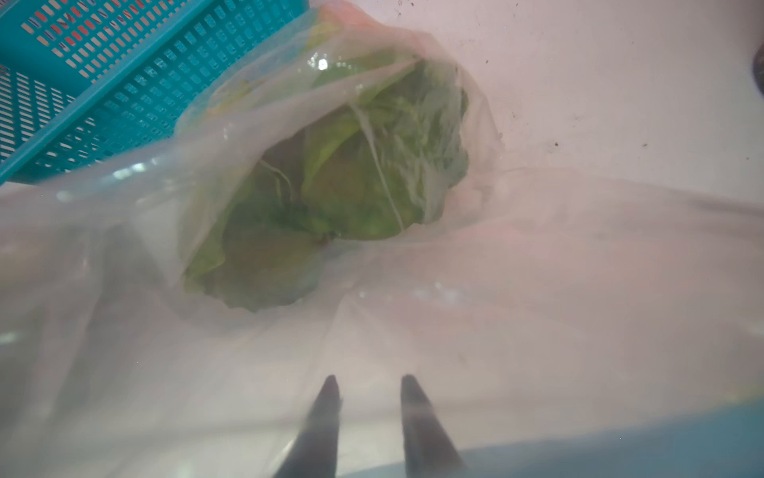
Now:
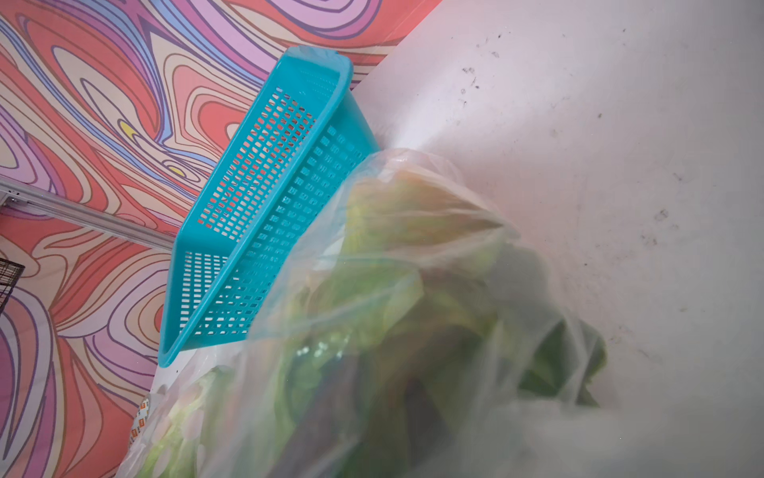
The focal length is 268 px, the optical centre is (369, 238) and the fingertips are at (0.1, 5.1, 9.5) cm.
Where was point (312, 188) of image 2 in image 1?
[224, 37]
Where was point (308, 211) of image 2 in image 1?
[213, 64]
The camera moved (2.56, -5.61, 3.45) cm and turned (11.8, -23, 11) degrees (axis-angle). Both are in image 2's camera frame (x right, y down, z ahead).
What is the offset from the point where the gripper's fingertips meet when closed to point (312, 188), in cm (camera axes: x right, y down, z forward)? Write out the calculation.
In image 1: (224, 37)
Lens distortion: small, but non-square pixels can throw off triangulation
Depth ≈ 27.0 cm
Right of the camera ≈ -5.7 cm
Down from the camera ≈ -4.7 cm
From the fingertips = (right, down, depth) - fingertips = (-5.7, -4.7, 27.0) - (0.1, 5.1, 9.5) = (-5.8, -9.8, 17.5) cm
Between the fingers? no
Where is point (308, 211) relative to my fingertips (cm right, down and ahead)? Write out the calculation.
In image 1: (213, 64)
Lens distortion: small, but non-square pixels can throw off triangulation
Depth ≈ 28.5 cm
Right of the camera ≈ -6.4 cm
Down from the camera ≈ -2.6 cm
From the fingertips = (right, down, depth) - fingertips = (-6.4, -2.6, 28.5) - (0.1, 5.1, 9.5) = (-6.5, -7.7, 19.0) cm
Between the fingers? no
